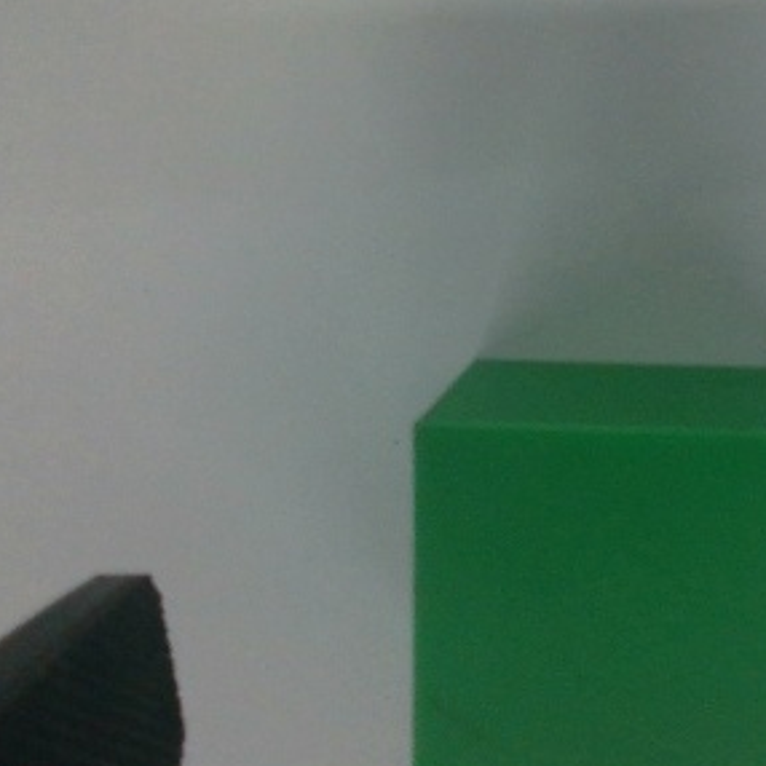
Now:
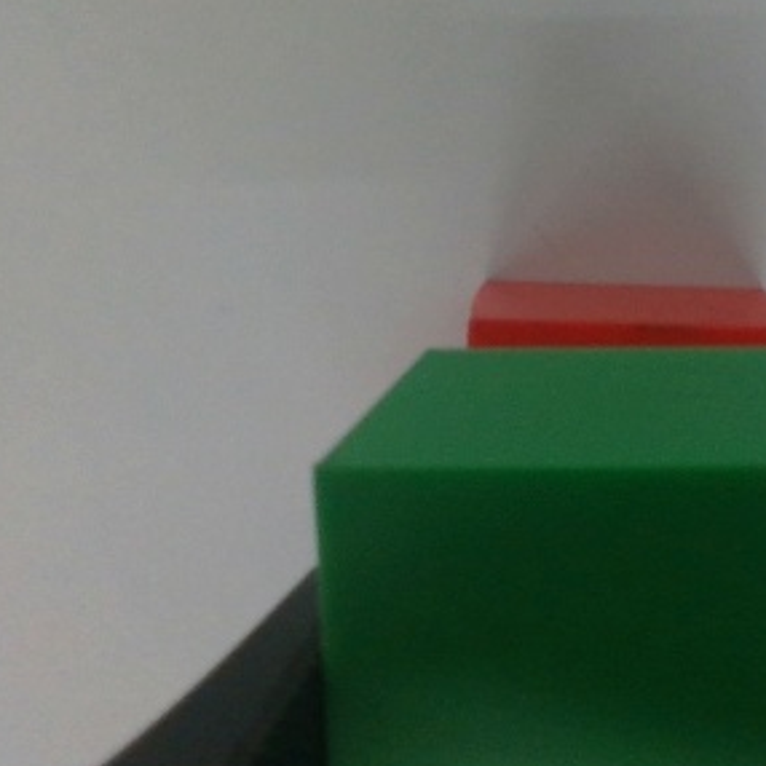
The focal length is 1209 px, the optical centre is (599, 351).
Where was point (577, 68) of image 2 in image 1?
out of view
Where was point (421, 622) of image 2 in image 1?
moved
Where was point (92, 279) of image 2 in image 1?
out of view
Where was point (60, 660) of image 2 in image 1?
out of view
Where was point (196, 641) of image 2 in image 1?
out of view
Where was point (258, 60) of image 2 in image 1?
out of view
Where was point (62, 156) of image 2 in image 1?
out of view
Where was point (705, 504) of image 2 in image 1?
moved
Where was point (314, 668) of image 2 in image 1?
on the gripper
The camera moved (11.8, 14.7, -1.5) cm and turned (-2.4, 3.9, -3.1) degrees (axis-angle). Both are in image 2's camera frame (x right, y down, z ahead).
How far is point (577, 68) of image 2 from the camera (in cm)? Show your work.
Same point in image 1: out of view, so can't triangulate
Depth ≈ 20.2 cm
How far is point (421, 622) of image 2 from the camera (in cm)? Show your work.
Same point in image 1: it moved, so can't triangulate
Depth ≈ 10.2 cm
